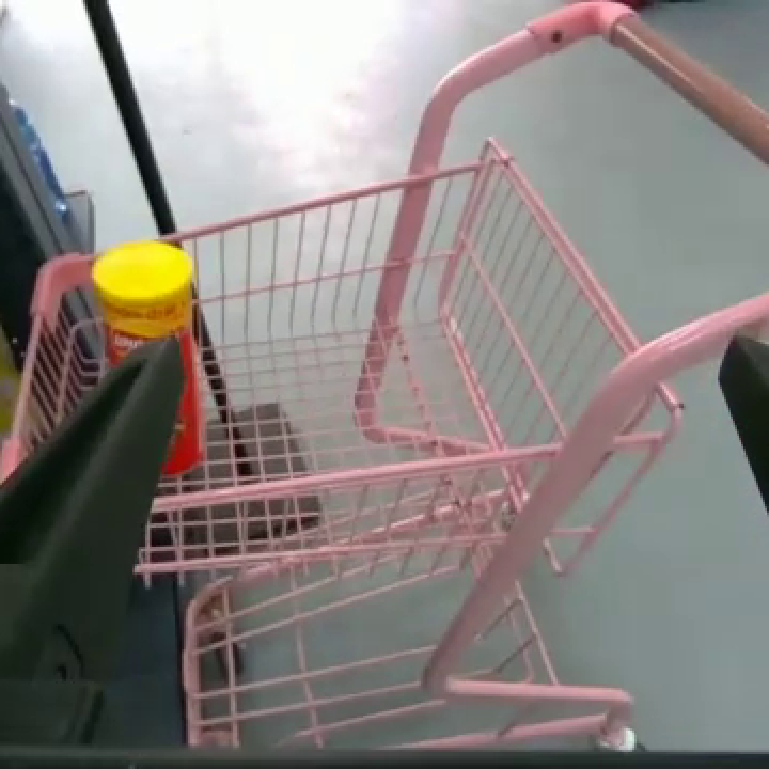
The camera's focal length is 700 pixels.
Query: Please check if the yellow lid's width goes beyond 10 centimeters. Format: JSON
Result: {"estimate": false}
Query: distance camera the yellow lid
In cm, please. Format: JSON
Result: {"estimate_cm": 50.4}
